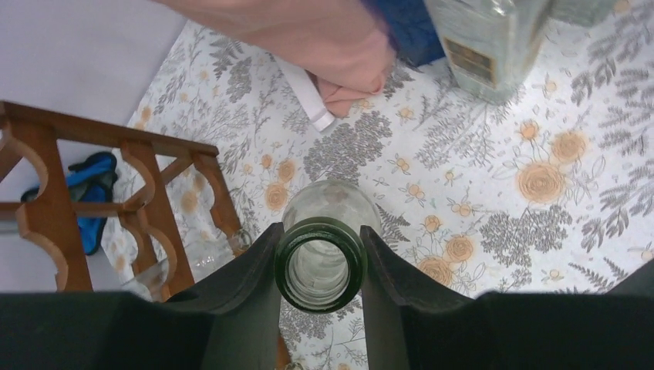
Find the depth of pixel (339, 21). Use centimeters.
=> 28.6 cm.
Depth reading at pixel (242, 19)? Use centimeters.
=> 23.5 cm.
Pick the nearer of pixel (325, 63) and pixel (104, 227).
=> Pixel (325, 63).
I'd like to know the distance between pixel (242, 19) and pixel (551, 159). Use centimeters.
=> 31.5 cm.
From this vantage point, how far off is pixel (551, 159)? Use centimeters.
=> 33.1 cm.
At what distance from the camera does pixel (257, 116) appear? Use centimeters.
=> 50.6 cm.
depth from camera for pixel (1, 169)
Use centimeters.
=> 36.6 cm.
